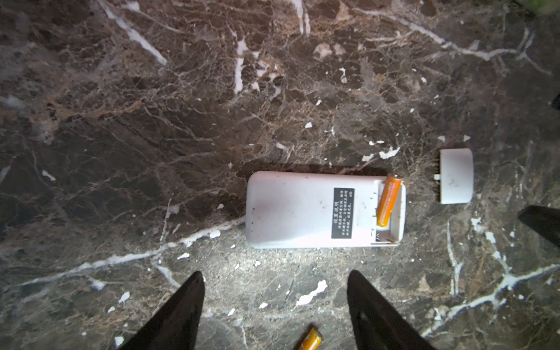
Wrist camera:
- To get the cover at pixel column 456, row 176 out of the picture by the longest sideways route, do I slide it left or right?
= left
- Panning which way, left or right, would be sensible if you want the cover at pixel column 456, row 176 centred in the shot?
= right
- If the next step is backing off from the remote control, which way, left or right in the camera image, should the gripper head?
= left
